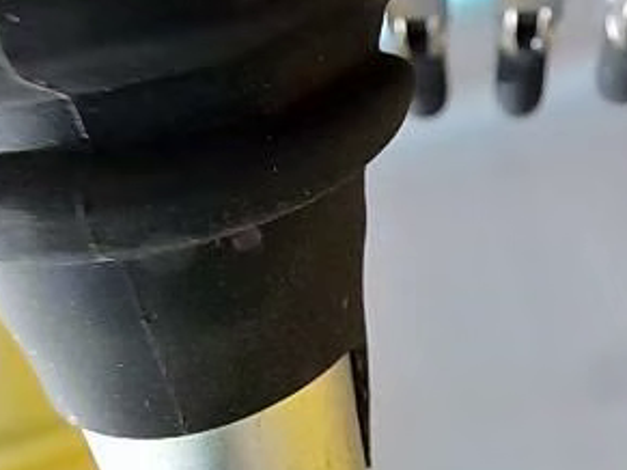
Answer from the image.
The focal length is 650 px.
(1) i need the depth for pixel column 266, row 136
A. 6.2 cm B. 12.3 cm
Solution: A
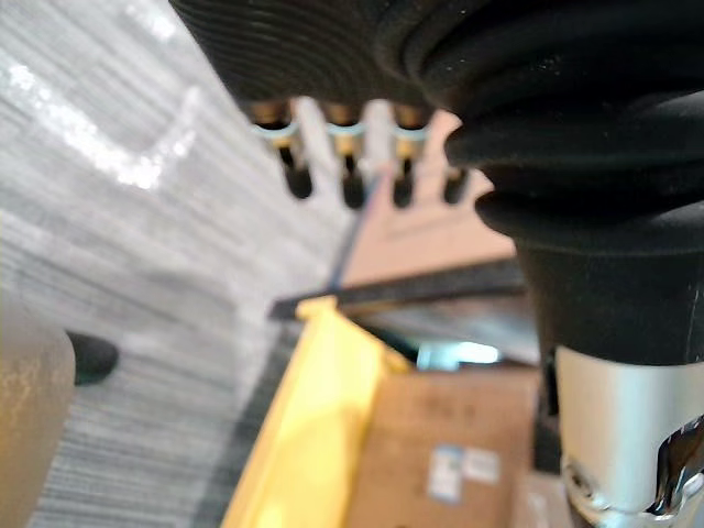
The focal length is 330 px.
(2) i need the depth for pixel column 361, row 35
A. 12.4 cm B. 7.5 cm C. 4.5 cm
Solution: B
